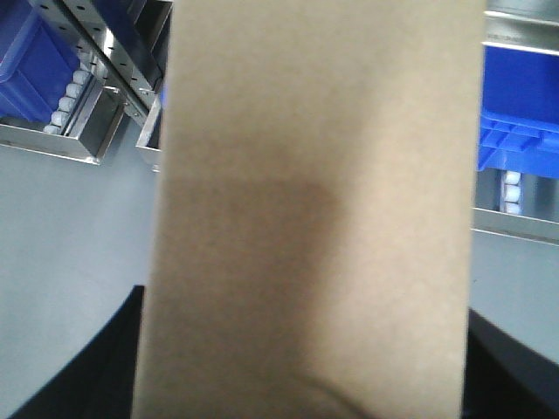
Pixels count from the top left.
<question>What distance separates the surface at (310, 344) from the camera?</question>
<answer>3.2 inches</answer>
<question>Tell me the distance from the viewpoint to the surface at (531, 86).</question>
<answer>30.1 inches</answer>
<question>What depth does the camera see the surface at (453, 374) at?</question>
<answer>3.2 inches</answer>
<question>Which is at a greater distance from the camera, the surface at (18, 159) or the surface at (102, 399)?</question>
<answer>the surface at (18, 159)</answer>
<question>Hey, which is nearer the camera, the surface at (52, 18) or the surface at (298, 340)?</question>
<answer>the surface at (298, 340)</answer>
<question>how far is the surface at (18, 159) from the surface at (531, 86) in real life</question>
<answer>47.3 inches</answer>
